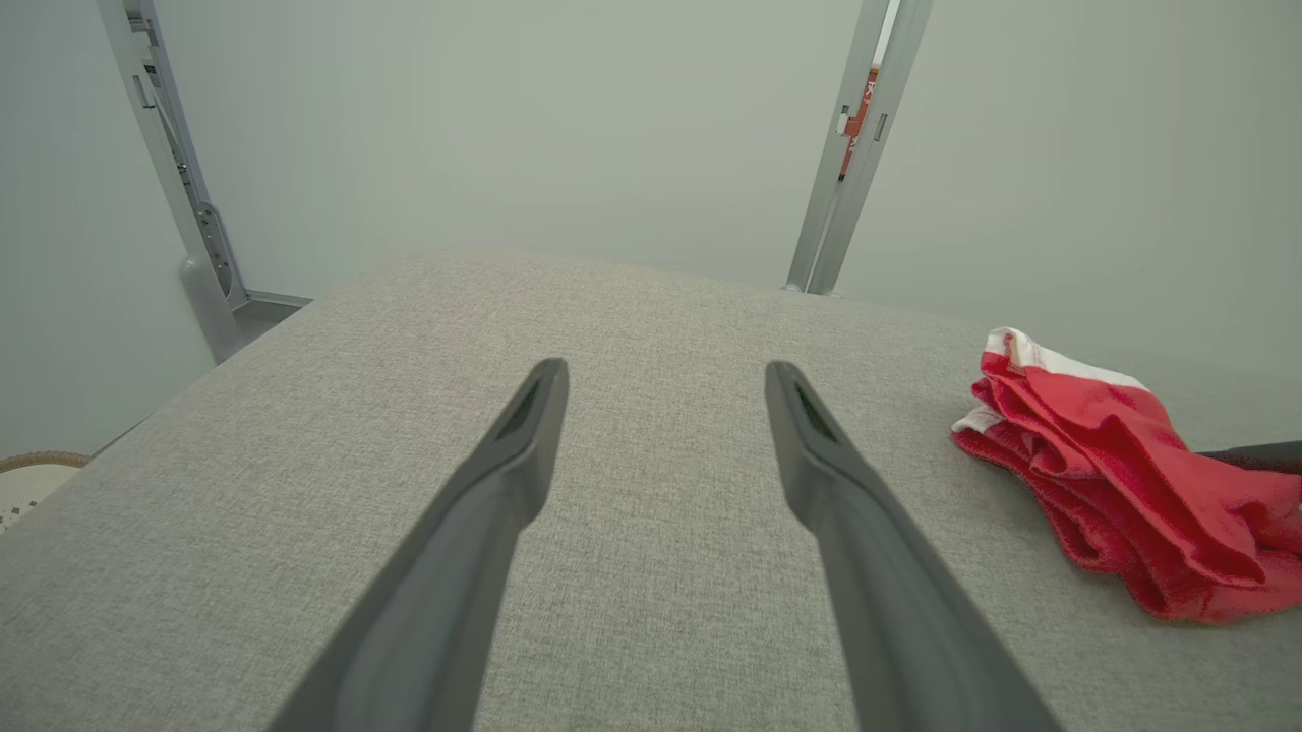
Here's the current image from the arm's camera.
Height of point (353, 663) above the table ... 14 cm
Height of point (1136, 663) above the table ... 0 cm
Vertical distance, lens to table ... 20 cm
